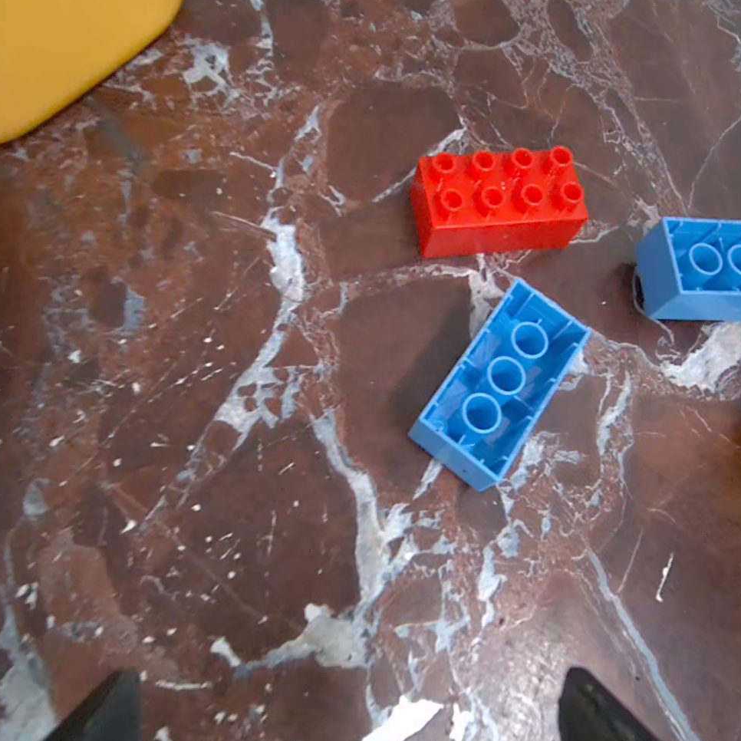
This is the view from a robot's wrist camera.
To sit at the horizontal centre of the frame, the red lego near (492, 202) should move left.
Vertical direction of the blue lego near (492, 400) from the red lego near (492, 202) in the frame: down
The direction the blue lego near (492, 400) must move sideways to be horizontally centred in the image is left.
